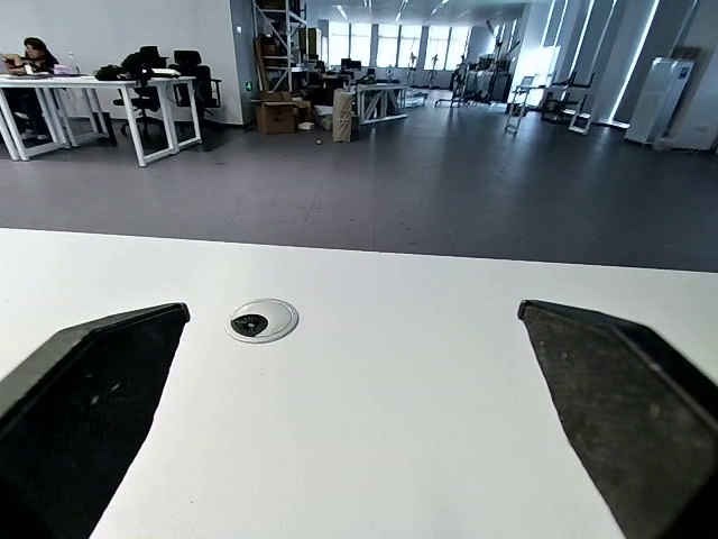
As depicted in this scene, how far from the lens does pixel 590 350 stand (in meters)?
0.070

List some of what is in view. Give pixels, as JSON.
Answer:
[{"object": "round cable grommet", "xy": [260, 320]}]

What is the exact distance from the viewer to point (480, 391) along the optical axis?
0.782 ft

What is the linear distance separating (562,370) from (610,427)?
0.054 ft

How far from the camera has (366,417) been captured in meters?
0.216

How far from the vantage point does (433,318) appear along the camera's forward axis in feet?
1.002

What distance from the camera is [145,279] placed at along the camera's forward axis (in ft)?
1.088

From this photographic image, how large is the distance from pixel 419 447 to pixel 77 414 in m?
0.180

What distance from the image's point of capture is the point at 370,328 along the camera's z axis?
0.946ft

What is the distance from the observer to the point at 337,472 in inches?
7.34

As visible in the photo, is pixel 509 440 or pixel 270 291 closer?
pixel 509 440

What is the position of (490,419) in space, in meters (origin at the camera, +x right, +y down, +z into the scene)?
(0.086, 0.083, 0.219)

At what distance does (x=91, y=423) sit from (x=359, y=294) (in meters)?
0.272

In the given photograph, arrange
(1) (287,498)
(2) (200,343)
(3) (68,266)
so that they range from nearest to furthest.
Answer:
(1) (287,498) < (2) (200,343) < (3) (68,266)

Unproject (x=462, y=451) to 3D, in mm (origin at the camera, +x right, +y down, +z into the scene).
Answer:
(62, 95, 201)

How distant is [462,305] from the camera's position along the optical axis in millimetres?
323

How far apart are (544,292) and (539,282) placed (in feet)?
0.066
